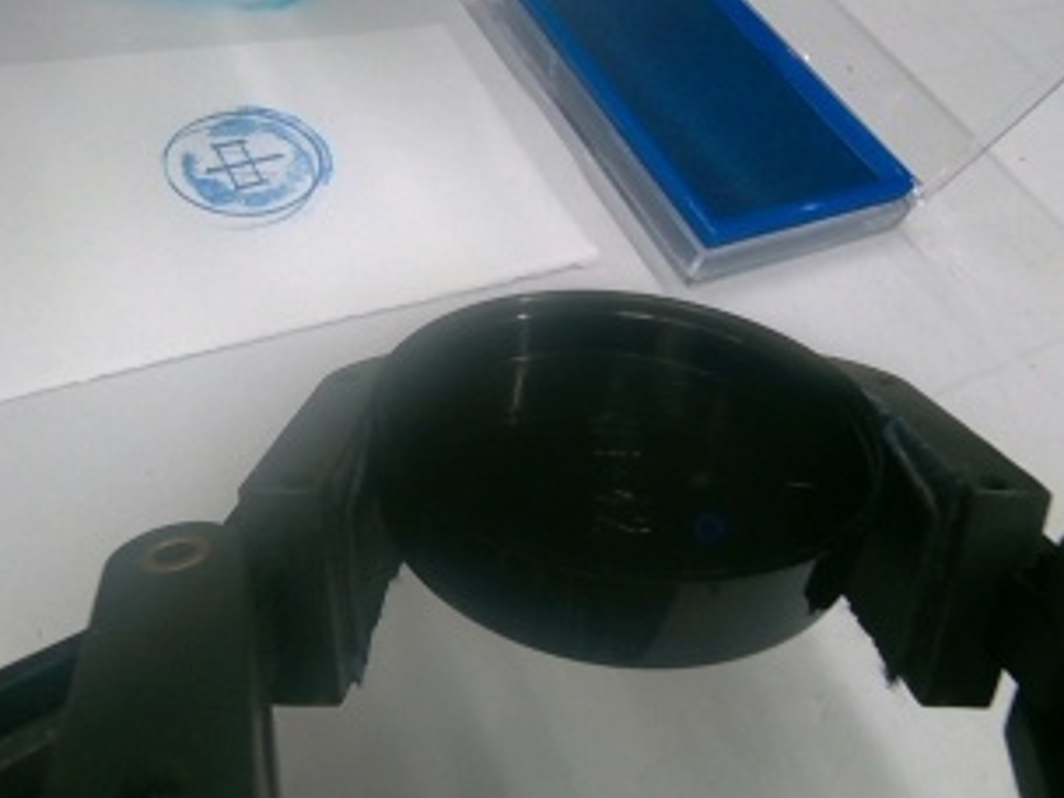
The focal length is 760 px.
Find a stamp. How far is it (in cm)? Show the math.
Location: (250, 162)
Endpoints: (166, 147), (327, 179)
Size in the image = sqrt((327 - 166)^2 + (179 - 147)^2) = 164 px
Actual size ≈ 4.1 cm
Distance from the camera = focal length * actual size / size in the image = 760 * 4.1 / 164 = 19.0 cm
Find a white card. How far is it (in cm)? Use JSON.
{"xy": [183, 204], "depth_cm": 18.6}
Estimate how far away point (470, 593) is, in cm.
7.6
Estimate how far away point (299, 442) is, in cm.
7.6
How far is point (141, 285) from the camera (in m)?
0.171
